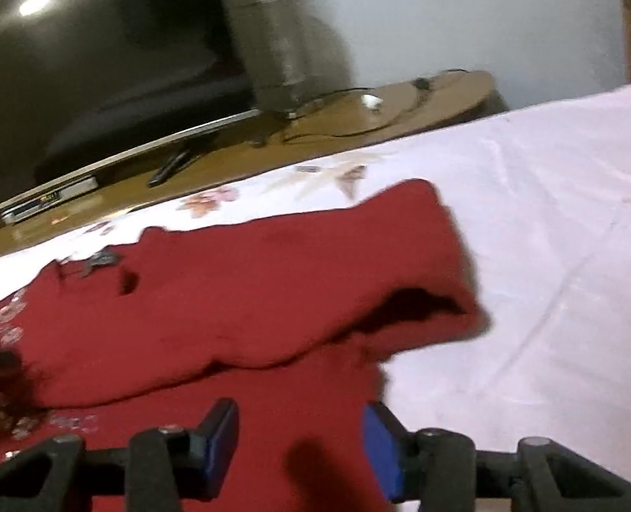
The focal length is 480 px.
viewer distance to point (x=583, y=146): 0.373 metres
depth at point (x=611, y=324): 0.201 metres
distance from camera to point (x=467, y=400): 0.188 metres
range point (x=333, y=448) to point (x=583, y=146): 0.352 metres
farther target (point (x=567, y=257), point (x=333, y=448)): Point (x=567, y=257)
